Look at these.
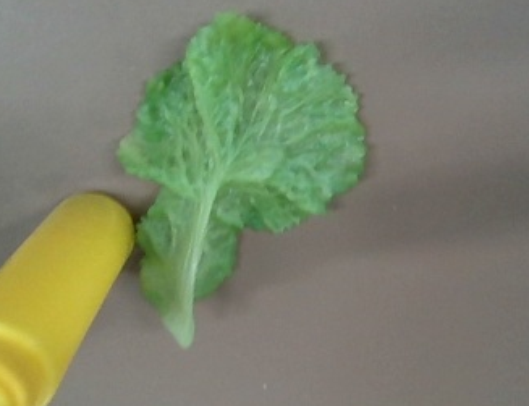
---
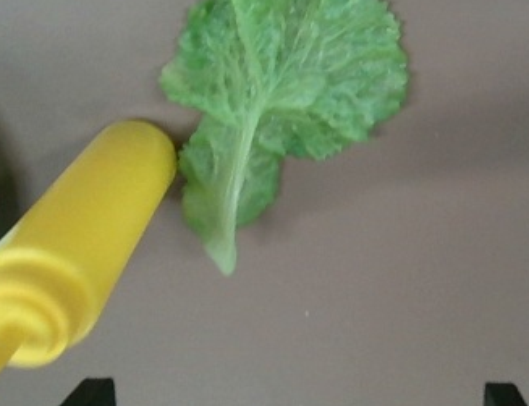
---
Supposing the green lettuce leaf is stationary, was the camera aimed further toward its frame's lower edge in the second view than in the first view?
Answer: yes
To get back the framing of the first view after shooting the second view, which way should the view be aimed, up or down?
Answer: up
